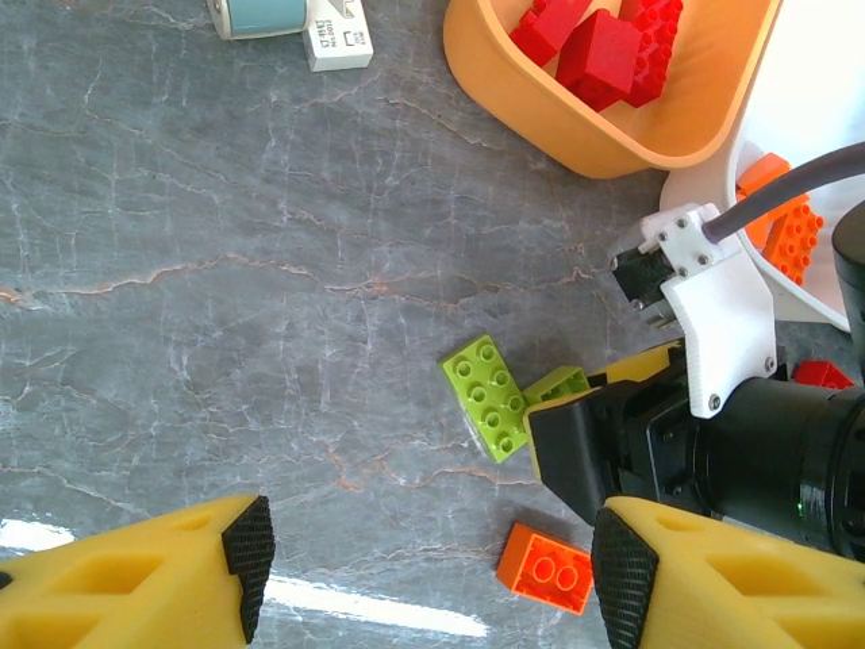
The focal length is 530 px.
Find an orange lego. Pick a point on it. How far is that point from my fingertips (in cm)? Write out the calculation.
Where the fingertips would meet: at (432, 522), depth: about 9.4 cm
Orange lego: at (544, 569), depth: about 28.4 cm
Ahead = object depth - fingertip depth = 28.4 - 9.4 = 19.0 cm
Right of the fingertips: about 6.2 cm
Down from the fingertips: about 9.6 cm
Distance = sqrt(ahead^2 + right^2 + down^2) = sqrt(19.0^2 + 6.2^2 + 9.6^2) = 22.2 cm
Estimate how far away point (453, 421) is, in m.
0.289
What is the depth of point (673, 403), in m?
0.195
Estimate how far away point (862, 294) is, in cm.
12.1
